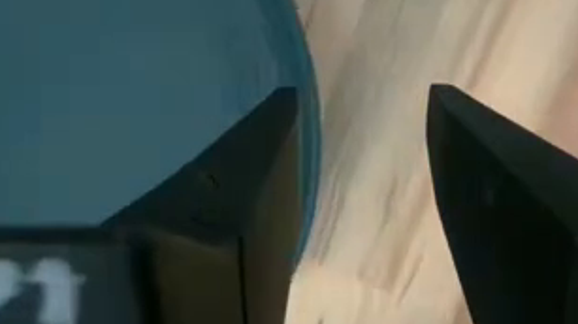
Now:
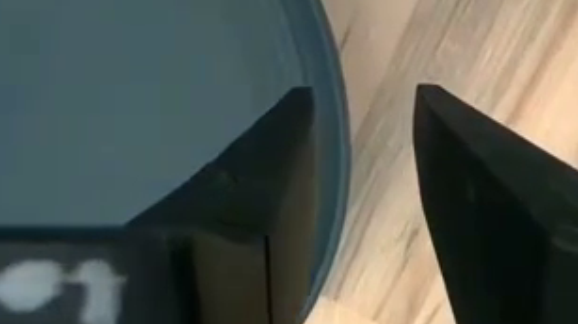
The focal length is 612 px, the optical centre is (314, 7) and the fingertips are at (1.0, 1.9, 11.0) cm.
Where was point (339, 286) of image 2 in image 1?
[323, 251]
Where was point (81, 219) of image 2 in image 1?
[61, 216]
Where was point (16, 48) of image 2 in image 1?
out of view
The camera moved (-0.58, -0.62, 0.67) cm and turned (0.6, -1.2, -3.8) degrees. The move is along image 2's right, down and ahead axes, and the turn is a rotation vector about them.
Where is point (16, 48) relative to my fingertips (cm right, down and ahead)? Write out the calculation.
In image 1: out of view, so can't triangulate
Depth by eye ≈ 18.1 cm
Right of the camera = (x − centre x) × depth ÷ focal length = (16 − 314) × 18.1 ÷ 612 = -8.8 cm
Down from the camera = (y − centre y) × depth ÷ focal length = (48 − 7) × 18.1 ÷ 612 = 1.2 cm
From the fingertips = (right, down, depth) − fingertips = (-8.8, 1.2, 18.1) − (1.0, 1.9, 11.0) = (-9.8, -0.7, 7.1) cm
Between the fingers? no
